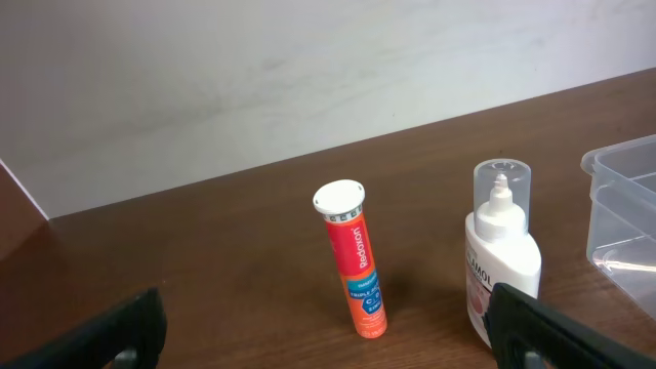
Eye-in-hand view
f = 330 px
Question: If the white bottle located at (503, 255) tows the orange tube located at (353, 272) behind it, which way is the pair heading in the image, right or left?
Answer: Right.

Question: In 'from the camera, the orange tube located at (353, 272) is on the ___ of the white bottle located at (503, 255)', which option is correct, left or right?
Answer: Left.

